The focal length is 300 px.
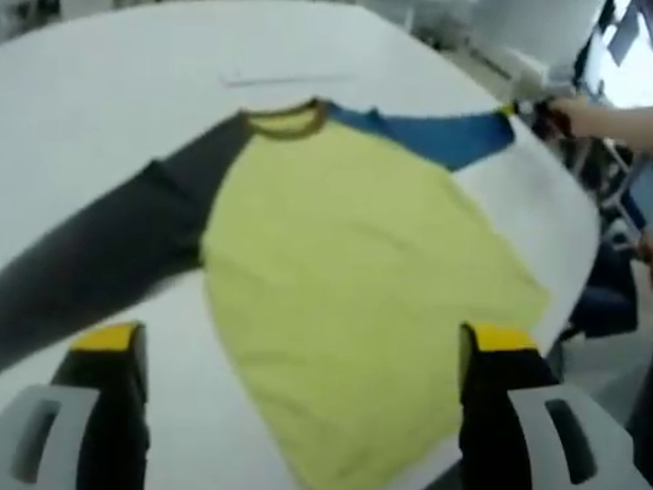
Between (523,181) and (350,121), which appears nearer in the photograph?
(350,121)

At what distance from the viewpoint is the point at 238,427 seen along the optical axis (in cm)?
19.4

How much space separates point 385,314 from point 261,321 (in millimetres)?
112

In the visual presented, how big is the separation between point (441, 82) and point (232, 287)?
0.705 m

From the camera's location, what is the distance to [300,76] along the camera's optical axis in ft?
1.580

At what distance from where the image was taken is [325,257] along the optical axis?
0.949ft

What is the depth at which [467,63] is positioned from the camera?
3377 mm

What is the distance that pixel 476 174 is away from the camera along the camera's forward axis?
45.4 cm

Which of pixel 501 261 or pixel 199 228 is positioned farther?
pixel 501 261

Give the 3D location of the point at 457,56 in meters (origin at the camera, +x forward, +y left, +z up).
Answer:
(3.442, -1.954, 2.575)

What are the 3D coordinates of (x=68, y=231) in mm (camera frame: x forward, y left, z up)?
(222, 255, 2)

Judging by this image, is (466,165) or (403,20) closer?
(466,165)

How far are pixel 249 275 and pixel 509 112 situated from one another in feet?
1.975

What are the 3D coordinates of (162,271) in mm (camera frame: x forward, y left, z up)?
(240, 142, -27)

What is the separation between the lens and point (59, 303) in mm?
188

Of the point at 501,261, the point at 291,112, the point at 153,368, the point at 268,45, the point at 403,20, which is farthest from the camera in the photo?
the point at 403,20

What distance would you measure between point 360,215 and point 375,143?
140mm

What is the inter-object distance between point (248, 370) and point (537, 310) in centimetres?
35.6

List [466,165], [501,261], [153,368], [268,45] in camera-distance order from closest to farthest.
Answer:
[153,368] < [501,261] < [466,165] < [268,45]

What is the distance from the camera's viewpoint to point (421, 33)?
272.6 centimetres

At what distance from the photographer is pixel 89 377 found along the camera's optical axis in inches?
2.48

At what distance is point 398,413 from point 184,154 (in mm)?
349

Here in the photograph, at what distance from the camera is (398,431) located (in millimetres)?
220
